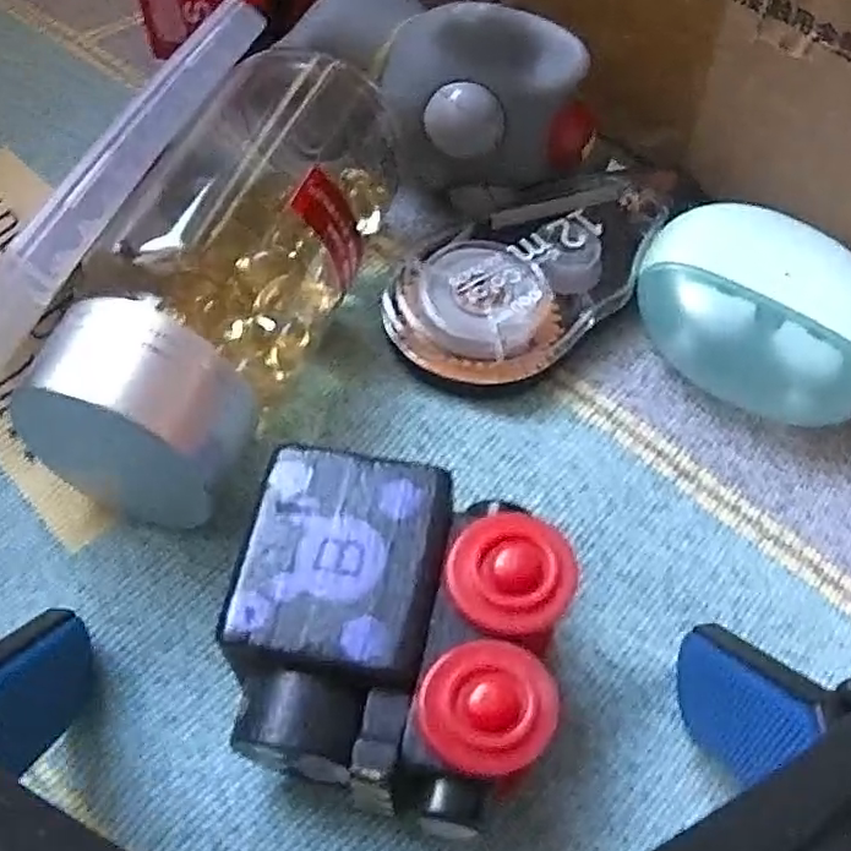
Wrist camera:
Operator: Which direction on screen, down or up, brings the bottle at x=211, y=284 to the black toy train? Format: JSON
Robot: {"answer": "down"}
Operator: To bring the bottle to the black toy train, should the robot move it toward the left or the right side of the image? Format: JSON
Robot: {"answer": "right"}
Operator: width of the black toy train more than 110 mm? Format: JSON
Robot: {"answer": false}
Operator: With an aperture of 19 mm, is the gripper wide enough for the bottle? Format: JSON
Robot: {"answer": false}
